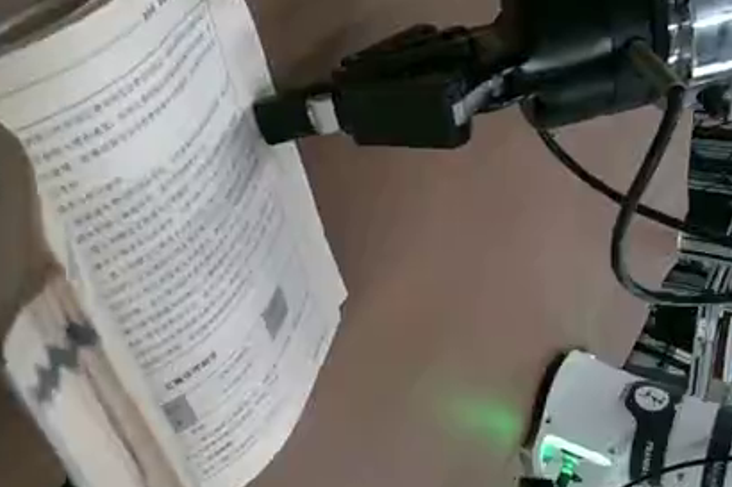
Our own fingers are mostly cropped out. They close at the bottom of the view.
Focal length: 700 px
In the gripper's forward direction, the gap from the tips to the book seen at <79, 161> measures 97 mm.
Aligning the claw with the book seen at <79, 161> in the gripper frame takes 91 mm left and 74 mm up.
